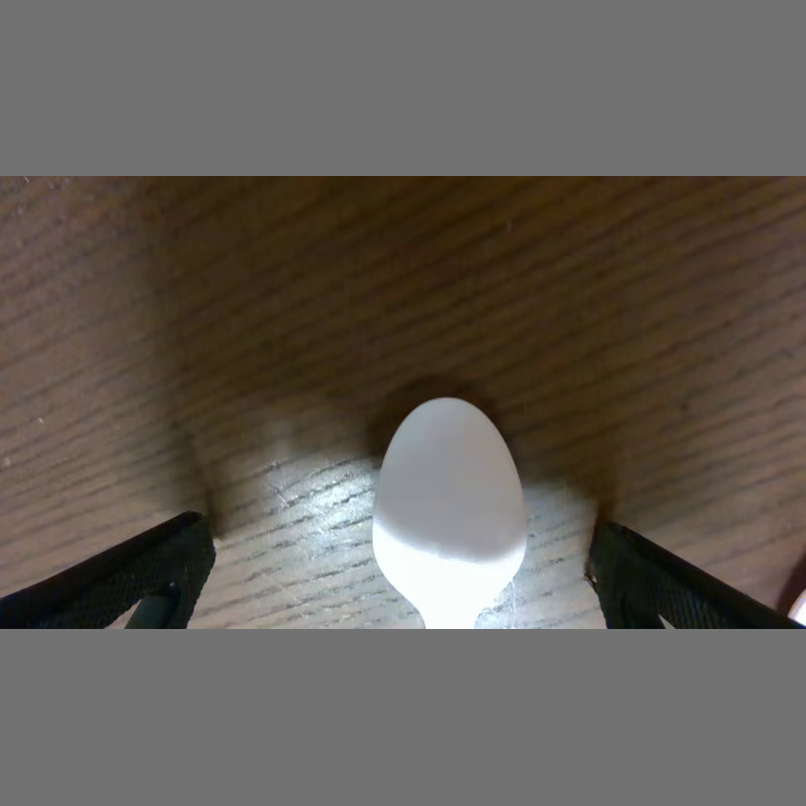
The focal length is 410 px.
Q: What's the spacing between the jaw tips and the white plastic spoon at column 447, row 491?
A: about 0.8 inches
